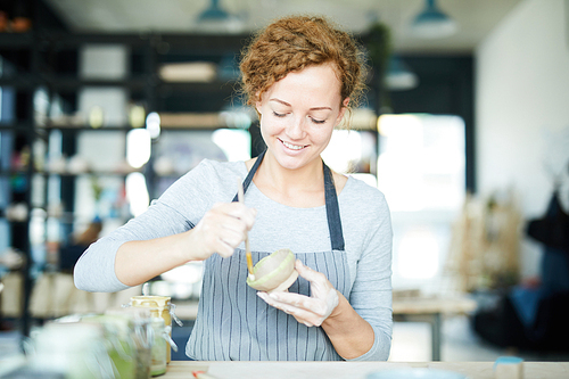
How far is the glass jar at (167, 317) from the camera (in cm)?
99.1
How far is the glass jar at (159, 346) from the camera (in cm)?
90.4
